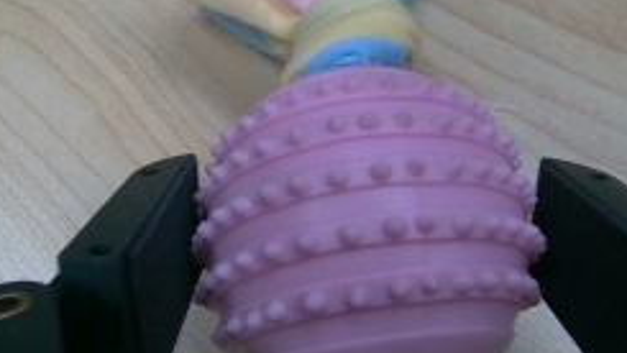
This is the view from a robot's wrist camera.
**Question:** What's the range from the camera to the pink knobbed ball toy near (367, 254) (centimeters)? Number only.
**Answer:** 7

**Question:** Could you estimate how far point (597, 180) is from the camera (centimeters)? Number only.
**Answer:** 9

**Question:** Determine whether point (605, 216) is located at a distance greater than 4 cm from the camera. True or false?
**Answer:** true

